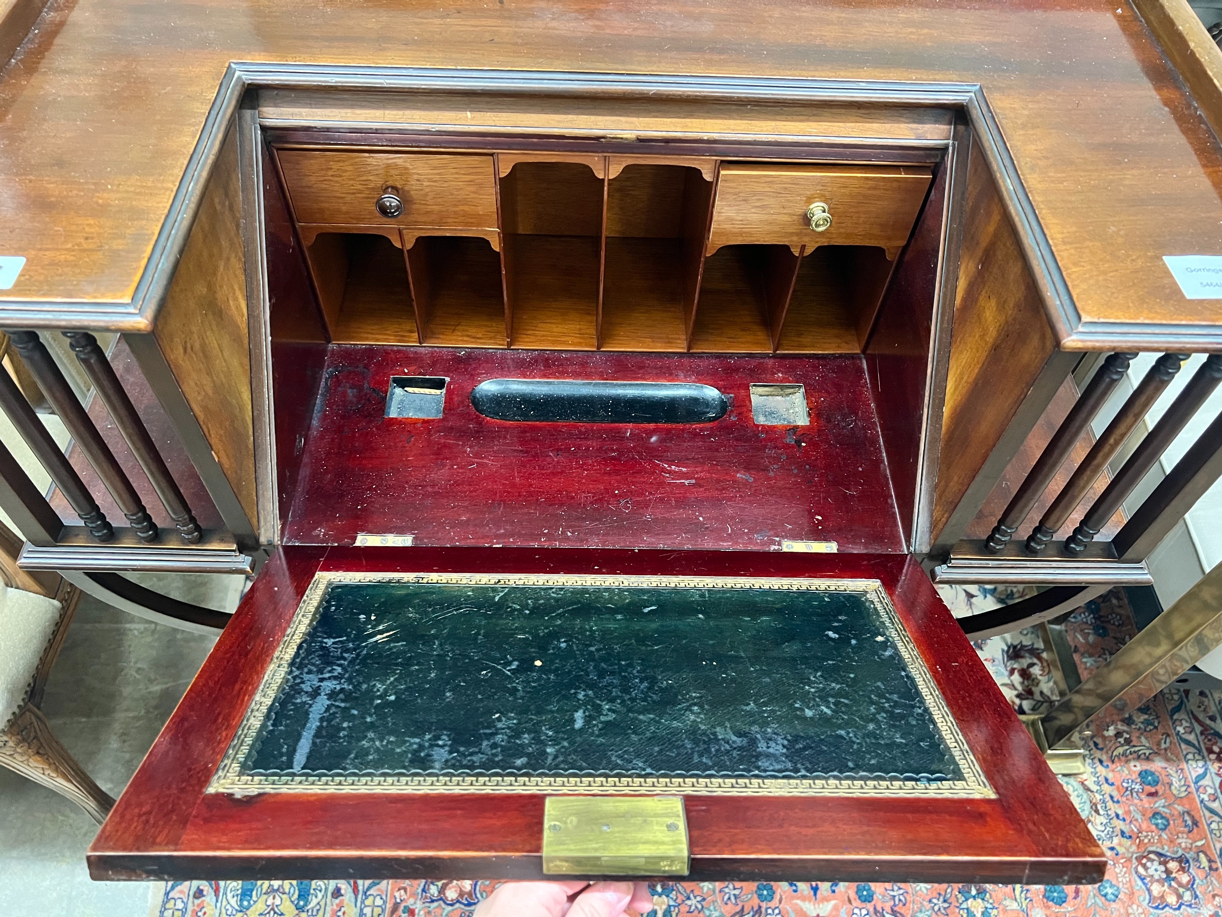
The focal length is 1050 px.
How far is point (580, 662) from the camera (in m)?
0.632
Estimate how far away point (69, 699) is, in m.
0.989
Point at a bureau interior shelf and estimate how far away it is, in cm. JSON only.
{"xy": [616, 265], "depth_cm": 91.2}
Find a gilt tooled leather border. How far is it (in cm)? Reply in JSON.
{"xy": [585, 780], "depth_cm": 56.9}
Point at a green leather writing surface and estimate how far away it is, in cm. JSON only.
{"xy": [601, 686], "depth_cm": 61.9}
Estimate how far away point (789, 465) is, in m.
0.795
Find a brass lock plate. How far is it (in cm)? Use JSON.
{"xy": [615, 835], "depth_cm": 54.2}
